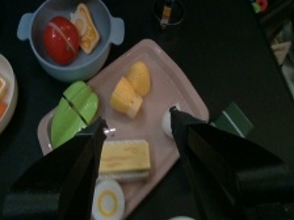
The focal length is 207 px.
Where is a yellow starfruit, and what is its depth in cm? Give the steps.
Pixel: (130, 88)
Edges: (114, 90), (140, 105)
Apparent span = √((140 − 114)² + (105 − 90)²) = 30 px
Physical span ≈ 4.3 cm
Depth = focal length × physical span / apparent span = 207 × 4.3 / 30 = 29.7 cm
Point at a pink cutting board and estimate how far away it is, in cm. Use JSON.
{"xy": [164, 79], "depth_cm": 35.9}
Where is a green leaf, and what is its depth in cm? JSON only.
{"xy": [76, 109], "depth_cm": 28.7}
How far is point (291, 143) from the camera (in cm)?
32.9
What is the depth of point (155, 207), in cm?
28.3
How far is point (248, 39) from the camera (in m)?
0.406
